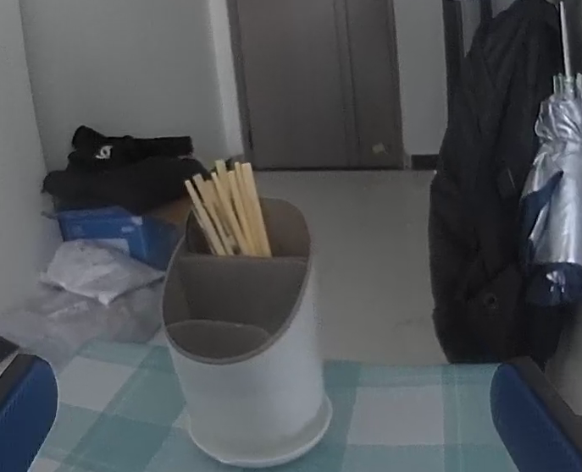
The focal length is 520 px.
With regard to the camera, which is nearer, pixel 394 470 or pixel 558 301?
pixel 394 470

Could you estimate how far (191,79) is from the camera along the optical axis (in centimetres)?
235.4

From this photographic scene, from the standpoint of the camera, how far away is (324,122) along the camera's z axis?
2.682 meters

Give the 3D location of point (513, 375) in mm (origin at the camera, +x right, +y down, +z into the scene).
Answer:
(48, 30, 102)

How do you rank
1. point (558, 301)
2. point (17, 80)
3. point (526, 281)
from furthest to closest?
point (17, 80), point (526, 281), point (558, 301)

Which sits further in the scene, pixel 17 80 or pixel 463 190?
pixel 17 80

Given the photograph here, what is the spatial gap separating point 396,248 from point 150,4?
1385 mm

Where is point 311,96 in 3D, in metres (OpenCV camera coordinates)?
(0.107, -0.724, 2.636)

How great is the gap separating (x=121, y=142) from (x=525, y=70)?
52.53 inches

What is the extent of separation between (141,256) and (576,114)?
126.7 centimetres

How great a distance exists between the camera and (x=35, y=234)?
1.380 m

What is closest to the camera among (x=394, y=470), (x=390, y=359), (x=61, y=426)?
(x=394, y=470)

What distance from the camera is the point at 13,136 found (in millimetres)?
1276

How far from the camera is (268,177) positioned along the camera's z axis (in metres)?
2.713

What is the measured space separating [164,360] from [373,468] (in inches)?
9.77

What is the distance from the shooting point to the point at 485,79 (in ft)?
1.639

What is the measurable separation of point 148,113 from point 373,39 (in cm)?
116.9

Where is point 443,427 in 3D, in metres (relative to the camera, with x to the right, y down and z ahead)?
(0.120, 0.152, 0.381)

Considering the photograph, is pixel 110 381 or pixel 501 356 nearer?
pixel 110 381

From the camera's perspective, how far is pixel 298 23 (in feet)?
8.195

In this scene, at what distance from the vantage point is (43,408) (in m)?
0.099

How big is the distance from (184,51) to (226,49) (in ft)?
1.283

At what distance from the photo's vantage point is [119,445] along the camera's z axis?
39.2 centimetres
